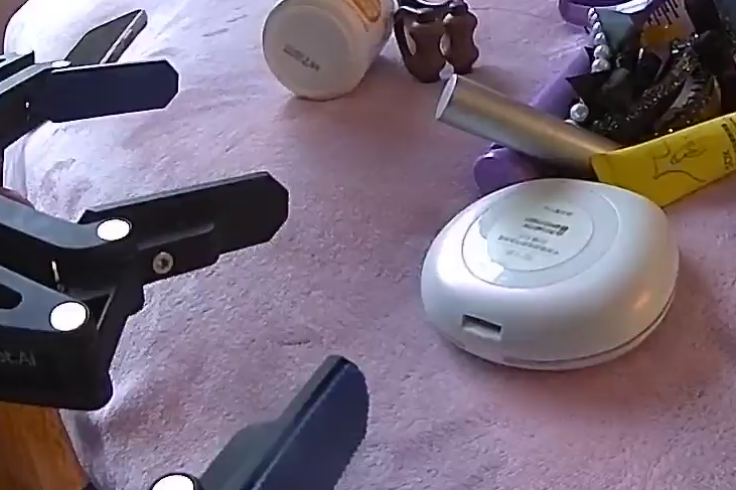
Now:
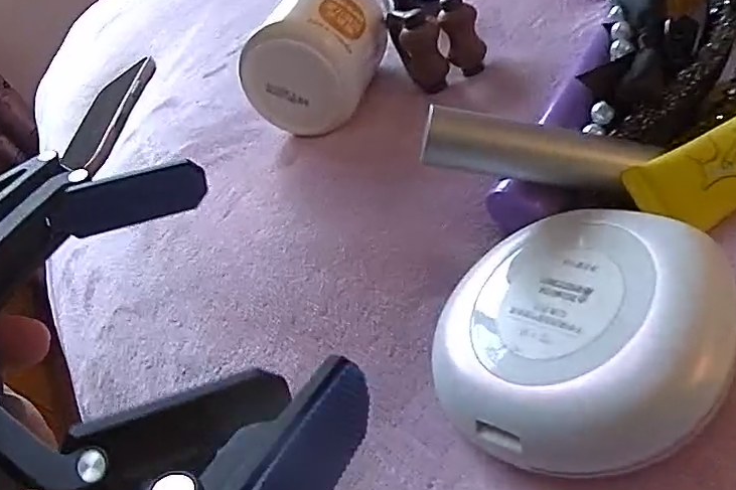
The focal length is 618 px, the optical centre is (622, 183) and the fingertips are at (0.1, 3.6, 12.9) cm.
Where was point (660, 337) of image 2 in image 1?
[620, 263]
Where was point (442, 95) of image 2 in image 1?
[439, 83]
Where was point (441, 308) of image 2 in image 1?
[433, 237]
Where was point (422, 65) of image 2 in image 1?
[422, 58]
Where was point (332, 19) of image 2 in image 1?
[357, 0]
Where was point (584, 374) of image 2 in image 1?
[559, 282]
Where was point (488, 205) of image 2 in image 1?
[475, 170]
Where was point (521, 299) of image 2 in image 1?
[507, 230]
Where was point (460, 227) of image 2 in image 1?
[445, 187]
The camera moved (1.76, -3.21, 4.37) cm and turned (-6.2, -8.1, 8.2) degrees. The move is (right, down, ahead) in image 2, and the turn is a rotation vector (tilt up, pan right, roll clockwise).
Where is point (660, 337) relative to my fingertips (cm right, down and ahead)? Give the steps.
In image 1: (620, 263)
Lens distortion: small
Corrected for the turn = (620, 263) rotated by (6.2, 8.1, -8.2) degrees = (714, 189)
Shift in y = 189 - 337 = -148 px
Pixels from centre = 189 - 183 = 6 px
Depth = (focal length * move down - pixels from centre * move ahead) / shift = (618 * (-3.21) - 6 * 4.37) / (-148) = (-1983.78 - 26.22) / (-148) = -2010 / (-148) = 13.6 cm
Right of the camera = (x - centre x) * depth / focal length = (660 - 622) * 13.6 / 618 = 0.8 cm
Down from the camera = (y - centre y) * depth / focal length = (337 - 183) * 13.6 / 618 = 3.4 cm
From the fingertips = (right, down, depth) - fingertips = (0.8, 3.4, 13.6) - (0.1, 3.6, 12.9) = (0.7, -0.2, 0.7) cm
Would the fingertips close on that exact spot? maybe
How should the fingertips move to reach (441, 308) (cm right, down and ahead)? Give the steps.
In image 1: (433, 237)
Lens distortion: small
Corrected for the turn = (433, 237) rotated by (6.2, 8.1, -8.2) degrees = (530, 189)
Shift in y = 189 - 308 = -119 px
Pixels from centre = 189 - 183 = 6 px
Depth = (focal length * move down - pixels from centre * move ahead) / shift = (618 * (-3.21) - 6 * 4.37) / (-119) = (-1983.78 - 26.22) / (-119) = -2010 / (-119) = 16.9 cm
Right of the camera ≈ -5.2 cm
Down from the camera ≈ 3.6 cm
From the fingertips = (right, down, depth) - fingertips = (-5.2, 3.6, 16.9) - (0.1, 3.6, 12.9) = (-5.3, 0.0, 4.0) cm
Would the fingertips close on that exact spot? no
